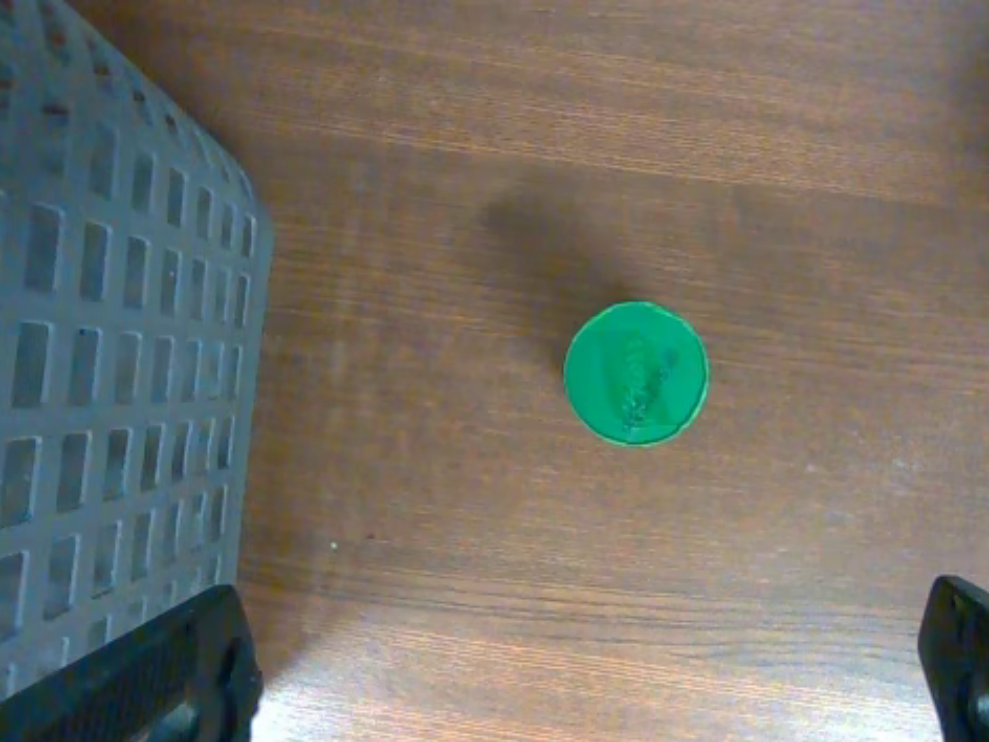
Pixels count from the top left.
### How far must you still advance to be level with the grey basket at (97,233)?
6.6 in from the fingertips.

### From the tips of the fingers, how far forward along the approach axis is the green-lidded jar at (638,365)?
Approx. 8.3 in.

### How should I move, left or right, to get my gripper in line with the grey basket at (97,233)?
I'm going with left.

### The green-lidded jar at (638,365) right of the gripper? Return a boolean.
True

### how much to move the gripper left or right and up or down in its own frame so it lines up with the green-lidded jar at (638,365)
Shift 0.9 in to the right and 2.3 in down.

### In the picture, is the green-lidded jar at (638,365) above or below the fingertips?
In the picture, the green-lidded jar at (638,365) is above the fingertips.

